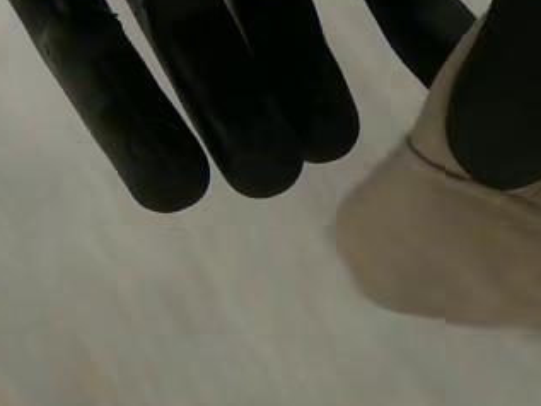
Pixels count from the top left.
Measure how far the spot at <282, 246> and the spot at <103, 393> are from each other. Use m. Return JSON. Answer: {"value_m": 0.173}
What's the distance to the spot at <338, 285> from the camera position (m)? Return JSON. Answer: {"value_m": 0.532}
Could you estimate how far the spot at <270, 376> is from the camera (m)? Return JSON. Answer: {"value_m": 0.513}
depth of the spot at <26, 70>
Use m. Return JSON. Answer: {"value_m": 0.572}
